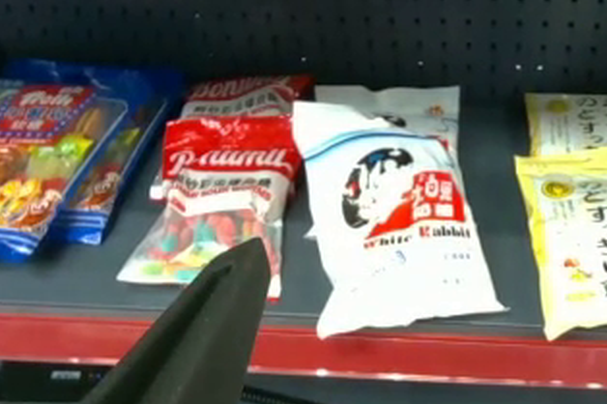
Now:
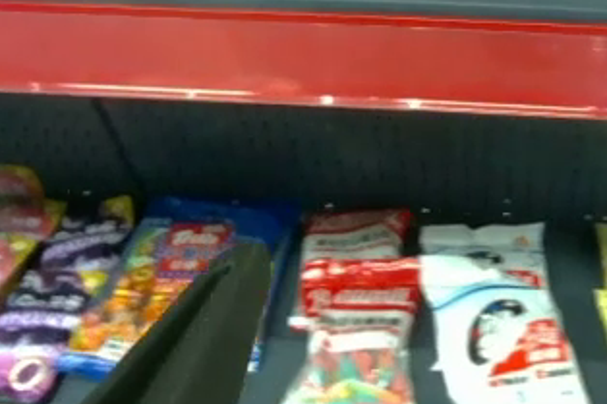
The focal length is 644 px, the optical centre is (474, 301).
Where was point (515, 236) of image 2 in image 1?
[428, 106]
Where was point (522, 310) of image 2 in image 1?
[410, 160]
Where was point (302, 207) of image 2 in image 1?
[183, 72]
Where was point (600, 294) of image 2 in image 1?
[518, 161]
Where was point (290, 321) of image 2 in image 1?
[152, 194]
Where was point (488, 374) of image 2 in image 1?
[365, 235]
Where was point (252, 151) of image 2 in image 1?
[117, 1]
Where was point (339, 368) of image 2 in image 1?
[193, 234]
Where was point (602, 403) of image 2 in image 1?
[506, 276]
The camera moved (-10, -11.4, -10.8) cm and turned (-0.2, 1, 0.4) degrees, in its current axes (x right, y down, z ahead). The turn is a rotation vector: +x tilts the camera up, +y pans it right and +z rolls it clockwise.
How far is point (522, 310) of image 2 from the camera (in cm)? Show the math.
Match in image 1: (410, 160)
Lens distortion: small
Corrected for the turn = (410, 160) rotated by (0.2, -1, -0.4) degrees = (398, 158)
Disparity in y = 158 − 310 = -152 px
Pixels from centre = 158 − 301 = -143 px
Depth = (focal length × move down − pixels from centre × move ahead) ÷ disparity = (644 × (-11.4) − (-143) × (-10.8)) ÷ (-152) = (-7341.6 − 1544.4) ÷ (-152) = -8886 ÷ (-152) = 58.5 cm
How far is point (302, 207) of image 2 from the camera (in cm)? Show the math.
Match in image 1: (183, 72)
Lens distortion: small
Corrected for the turn = (183, 72) rotated by (0.2, -1, -0.4) degrees = (167, 70)
Disparity in y = 70 − 207 = -137 px
Pixels from centre = 70 − 301 = -231 px
Depth = (focal length × move down − pixels from centre × move ahead) ÷ disparity = (644 × (-11.4) − (-231) × (-10.8)) ÷ (-137) = (-7341.6 − 2494.8) ÷ (-137) = -9836.4 ÷ (-137) = 71.8 cm
